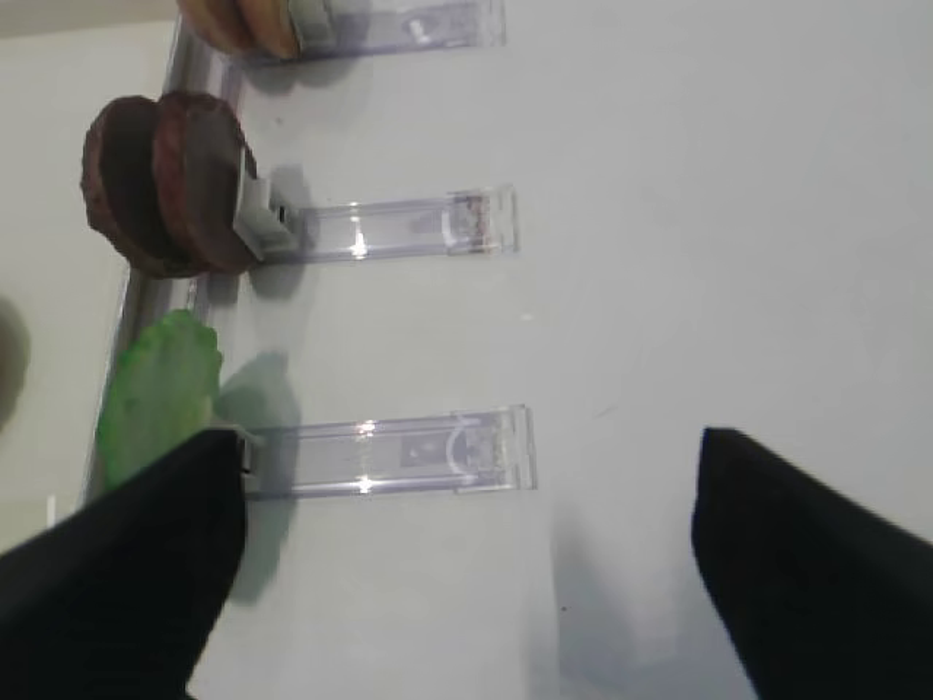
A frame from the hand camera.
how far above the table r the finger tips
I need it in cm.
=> 20.7 centimeters.
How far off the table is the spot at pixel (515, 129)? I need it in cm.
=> 0.0 centimeters.
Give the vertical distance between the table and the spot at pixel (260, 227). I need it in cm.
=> 2.9 centimeters.
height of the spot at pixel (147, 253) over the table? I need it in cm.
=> 5.9 centimeters.
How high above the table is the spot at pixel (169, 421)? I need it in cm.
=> 6.8 centimeters.
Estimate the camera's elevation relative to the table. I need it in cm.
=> 32.9 centimeters.
